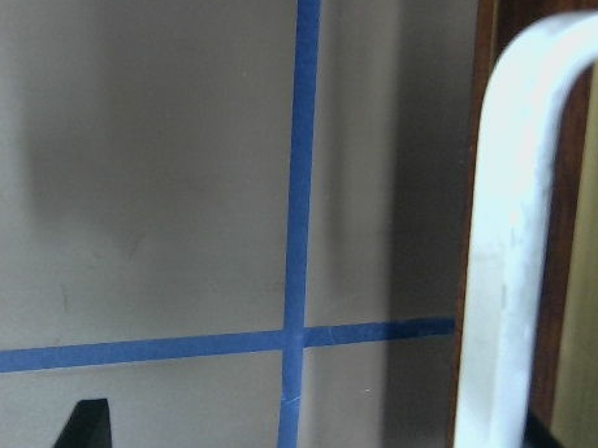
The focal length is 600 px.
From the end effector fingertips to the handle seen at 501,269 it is 6.8 cm.
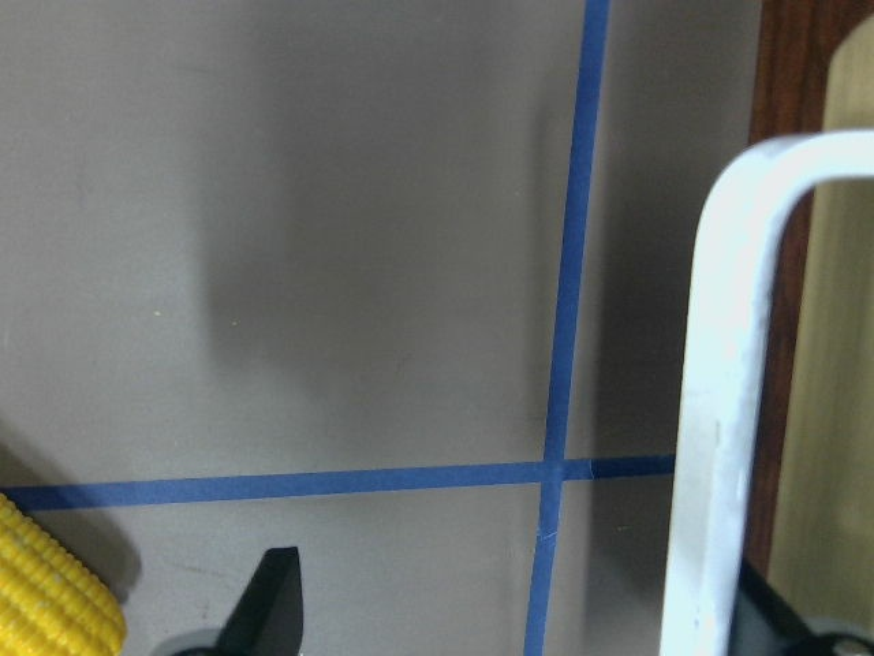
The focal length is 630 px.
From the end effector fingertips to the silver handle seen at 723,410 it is 6.8 cm.
